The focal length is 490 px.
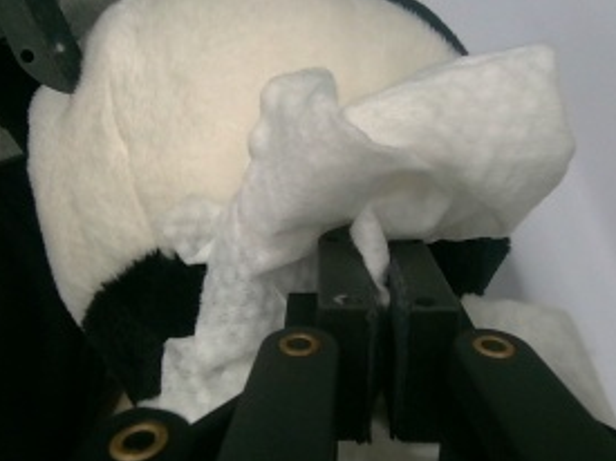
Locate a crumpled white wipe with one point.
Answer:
(404,153)

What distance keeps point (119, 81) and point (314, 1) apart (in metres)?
0.050

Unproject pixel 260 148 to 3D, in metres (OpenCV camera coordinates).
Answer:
(-0.008, -0.015, 0.088)

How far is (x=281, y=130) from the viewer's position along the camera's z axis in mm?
83

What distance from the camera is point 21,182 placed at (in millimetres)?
392

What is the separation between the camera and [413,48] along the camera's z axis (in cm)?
12.4

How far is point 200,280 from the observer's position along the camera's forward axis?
109 mm

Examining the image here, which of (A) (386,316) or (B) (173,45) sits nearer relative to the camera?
(A) (386,316)

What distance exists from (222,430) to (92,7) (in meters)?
1.512

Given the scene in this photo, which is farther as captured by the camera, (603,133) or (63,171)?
(603,133)

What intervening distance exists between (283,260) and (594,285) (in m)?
0.174

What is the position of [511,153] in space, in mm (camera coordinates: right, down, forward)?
(35, -13, 82)

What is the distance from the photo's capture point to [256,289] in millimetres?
92

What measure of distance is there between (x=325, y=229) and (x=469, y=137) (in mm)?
32

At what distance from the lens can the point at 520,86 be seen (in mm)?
81

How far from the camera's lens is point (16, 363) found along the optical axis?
0.303 metres

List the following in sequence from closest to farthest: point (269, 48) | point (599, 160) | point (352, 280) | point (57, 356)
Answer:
point (352, 280), point (269, 48), point (599, 160), point (57, 356)

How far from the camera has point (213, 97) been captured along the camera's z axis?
0.361 ft

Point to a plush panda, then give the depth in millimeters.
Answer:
[169,130], 111 millimeters
